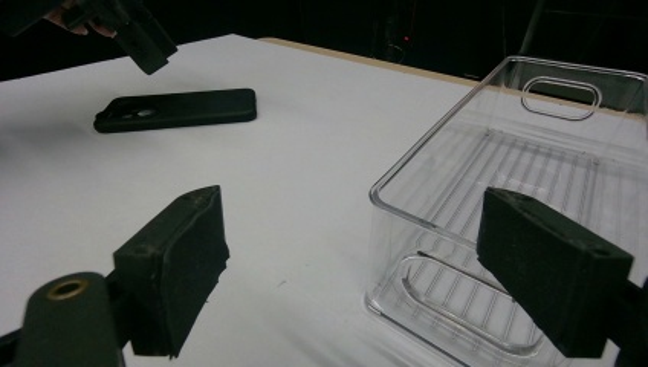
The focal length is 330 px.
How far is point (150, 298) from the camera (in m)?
0.06
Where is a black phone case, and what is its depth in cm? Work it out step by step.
Position in the image: (194, 109)
Edges: (97, 116), (256, 104)
Size in pixels = sqrt((256 - 97)^2 + (116 - 104)^2) = 159 px
Real size ≈ 16.3 cm
Depth = focal length * real size / size in pixels = 330 * 16.3 / 159 = 33.8 cm
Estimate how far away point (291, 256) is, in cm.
20.6
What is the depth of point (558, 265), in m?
0.07
